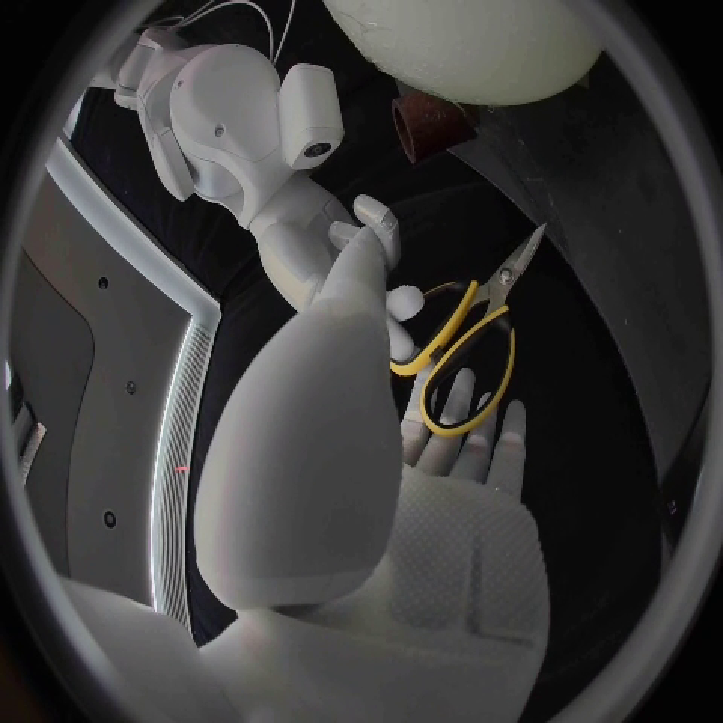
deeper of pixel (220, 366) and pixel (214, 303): pixel (214, 303)
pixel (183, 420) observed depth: 107 cm
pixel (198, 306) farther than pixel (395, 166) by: 45 cm
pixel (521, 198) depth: 18 cm
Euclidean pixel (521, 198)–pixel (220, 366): 156 cm
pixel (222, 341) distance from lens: 133 cm
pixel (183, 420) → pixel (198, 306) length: 74 cm
